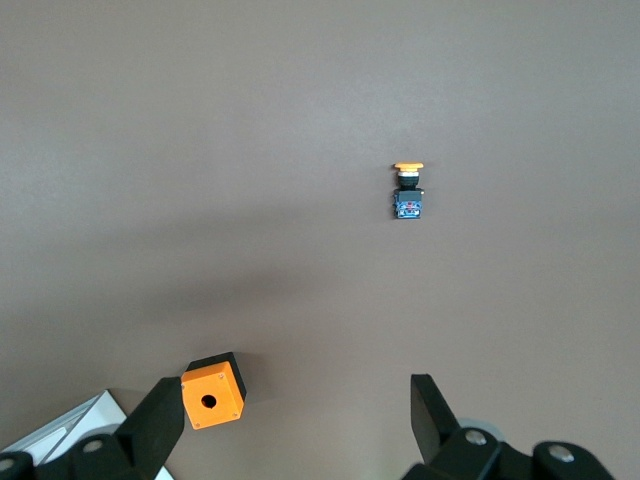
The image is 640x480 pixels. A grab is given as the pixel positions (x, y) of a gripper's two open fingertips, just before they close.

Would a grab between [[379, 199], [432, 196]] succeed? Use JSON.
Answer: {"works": true}

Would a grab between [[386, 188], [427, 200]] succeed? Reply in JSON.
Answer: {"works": true}

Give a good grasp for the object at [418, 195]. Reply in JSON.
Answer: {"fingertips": [[387, 191], [426, 190]]}

